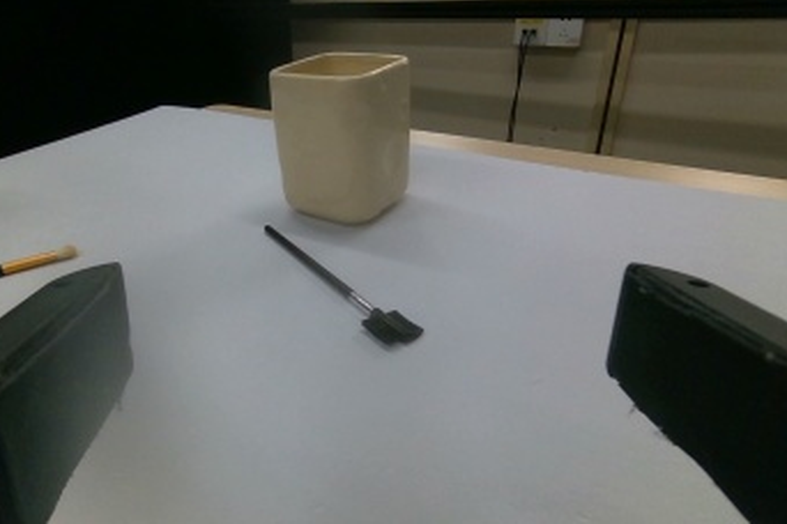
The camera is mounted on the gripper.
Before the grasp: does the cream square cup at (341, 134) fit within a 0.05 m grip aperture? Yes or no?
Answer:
no
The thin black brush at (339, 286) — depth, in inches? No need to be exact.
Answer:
12 in
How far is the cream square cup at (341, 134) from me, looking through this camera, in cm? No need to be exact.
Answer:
33 cm
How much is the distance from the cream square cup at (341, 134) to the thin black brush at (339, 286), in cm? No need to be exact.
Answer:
10 cm
